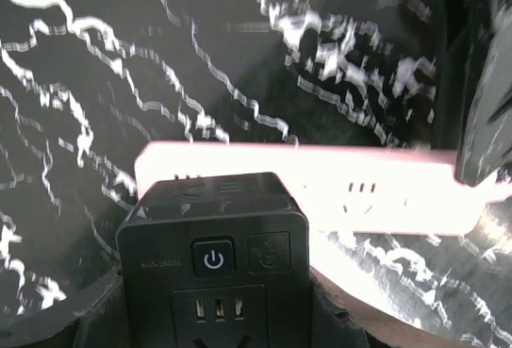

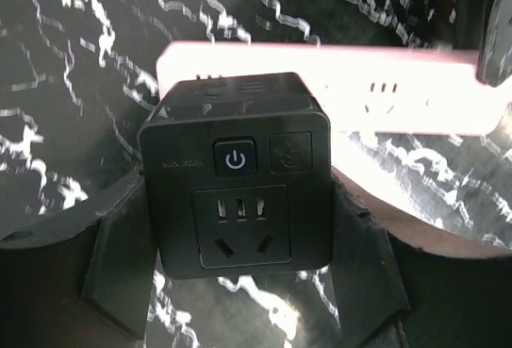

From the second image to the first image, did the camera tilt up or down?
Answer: up
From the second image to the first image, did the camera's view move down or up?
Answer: up
